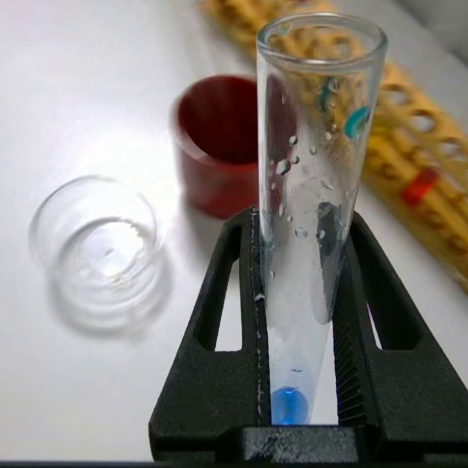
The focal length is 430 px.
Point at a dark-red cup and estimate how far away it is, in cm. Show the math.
Position in the image: (216, 106)
Opposite edges: (214, 76), (214, 216)
Apparent span = 216 - 76 = 140 px
True span ≈ 10.5 cm
Depth = focal length · true span / apparent span = 430 · 10.5 / 140 = 32.2 cm
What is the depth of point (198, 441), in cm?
7.5
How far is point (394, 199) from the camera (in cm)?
37.7
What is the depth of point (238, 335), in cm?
31.8
